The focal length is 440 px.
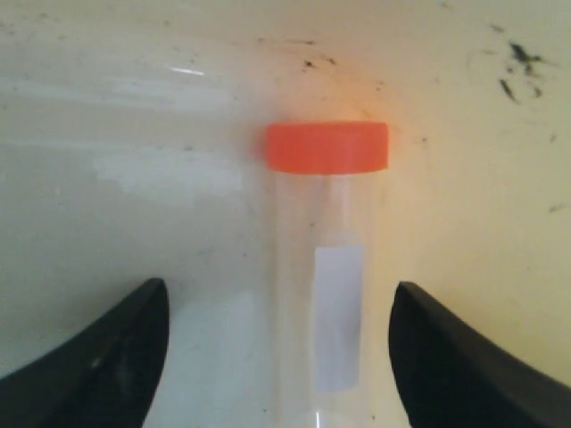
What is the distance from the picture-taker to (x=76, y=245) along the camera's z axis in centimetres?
10.7

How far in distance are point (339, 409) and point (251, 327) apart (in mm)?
47

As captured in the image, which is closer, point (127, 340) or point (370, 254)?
point (127, 340)

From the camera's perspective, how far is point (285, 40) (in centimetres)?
12.1

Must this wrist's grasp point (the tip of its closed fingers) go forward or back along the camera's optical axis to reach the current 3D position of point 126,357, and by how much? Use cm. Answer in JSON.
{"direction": "back", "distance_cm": 3.1}

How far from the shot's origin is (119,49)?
0.105 m

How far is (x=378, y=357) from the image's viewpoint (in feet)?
0.494

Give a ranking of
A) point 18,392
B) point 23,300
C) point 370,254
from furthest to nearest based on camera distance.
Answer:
point 370,254 → point 23,300 → point 18,392

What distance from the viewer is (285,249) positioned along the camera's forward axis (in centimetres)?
13.0

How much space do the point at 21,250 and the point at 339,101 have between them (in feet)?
0.299

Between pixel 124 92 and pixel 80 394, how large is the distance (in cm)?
6.7

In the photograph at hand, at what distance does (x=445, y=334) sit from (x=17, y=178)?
0.099m

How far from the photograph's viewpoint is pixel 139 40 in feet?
0.348

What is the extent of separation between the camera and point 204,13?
111mm

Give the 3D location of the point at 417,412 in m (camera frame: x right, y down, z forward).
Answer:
(0.030, 0.050, 0.102)

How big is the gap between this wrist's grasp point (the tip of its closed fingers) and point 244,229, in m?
0.025

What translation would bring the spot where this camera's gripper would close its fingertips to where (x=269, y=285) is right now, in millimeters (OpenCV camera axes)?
(-4, -5, 10)

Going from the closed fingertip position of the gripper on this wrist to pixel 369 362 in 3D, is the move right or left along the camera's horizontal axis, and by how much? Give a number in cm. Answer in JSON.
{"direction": "right", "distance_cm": 2.9}

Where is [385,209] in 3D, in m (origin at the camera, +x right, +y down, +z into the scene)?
(0.033, 0.005, 0.142)

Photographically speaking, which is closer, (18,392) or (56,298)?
(18,392)

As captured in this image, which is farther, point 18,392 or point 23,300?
point 23,300

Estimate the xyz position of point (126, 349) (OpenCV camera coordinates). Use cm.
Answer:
(-3.2, 3.1, 8.9)

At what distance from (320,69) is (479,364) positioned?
0.085m

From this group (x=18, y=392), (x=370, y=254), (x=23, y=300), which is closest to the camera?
(x=18, y=392)

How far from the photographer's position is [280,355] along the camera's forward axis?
13.5 centimetres

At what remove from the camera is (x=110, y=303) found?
4.40 inches
